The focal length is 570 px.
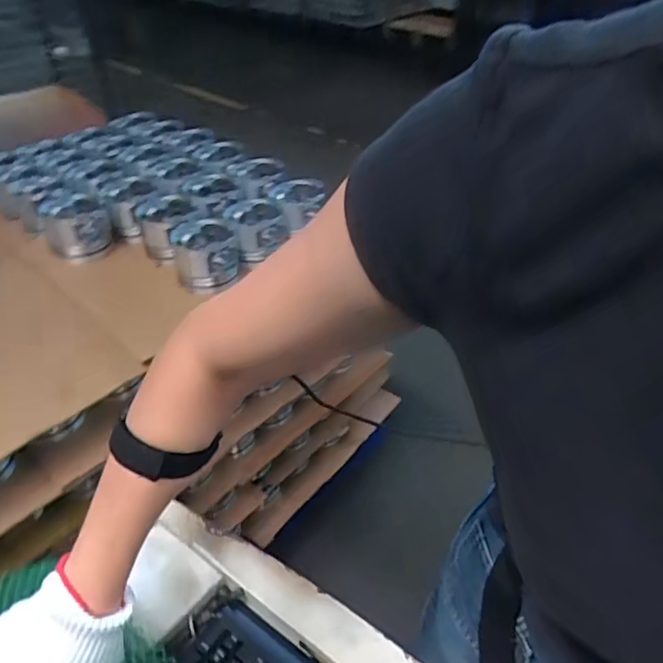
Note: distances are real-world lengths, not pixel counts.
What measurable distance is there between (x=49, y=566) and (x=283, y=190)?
0.820 m

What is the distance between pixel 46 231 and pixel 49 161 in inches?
12.45

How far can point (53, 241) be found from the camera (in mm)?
1108

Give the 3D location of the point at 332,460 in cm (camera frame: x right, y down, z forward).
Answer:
(0.3, 33.7, 148.5)

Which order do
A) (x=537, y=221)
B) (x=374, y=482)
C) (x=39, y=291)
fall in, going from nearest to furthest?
(x=537, y=221), (x=39, y=291), (x=374, y=482)

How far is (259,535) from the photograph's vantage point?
4.415 feet

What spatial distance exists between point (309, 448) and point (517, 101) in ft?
4.177

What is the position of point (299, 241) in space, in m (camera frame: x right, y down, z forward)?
(-0.019, -0.052, 0.331)

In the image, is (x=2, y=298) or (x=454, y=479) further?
(x=454, y=479)

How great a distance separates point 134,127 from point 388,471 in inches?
50.15

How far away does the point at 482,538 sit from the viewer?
1.683 ft

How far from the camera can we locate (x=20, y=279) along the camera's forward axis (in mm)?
1139

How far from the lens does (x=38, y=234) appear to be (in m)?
1.126

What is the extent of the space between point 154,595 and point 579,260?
0.647 m

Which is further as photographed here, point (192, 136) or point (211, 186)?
point (192, 136)

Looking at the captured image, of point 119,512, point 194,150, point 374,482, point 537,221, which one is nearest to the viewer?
point 537,221

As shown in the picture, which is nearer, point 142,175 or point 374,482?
point 142,175

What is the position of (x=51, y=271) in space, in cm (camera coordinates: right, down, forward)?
(-54.1, -11.5, 109.7)

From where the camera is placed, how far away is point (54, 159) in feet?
4.347

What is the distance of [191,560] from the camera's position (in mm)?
700

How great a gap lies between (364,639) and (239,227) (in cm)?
71.7

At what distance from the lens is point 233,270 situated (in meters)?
1.060

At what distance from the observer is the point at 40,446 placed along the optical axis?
0.857 m
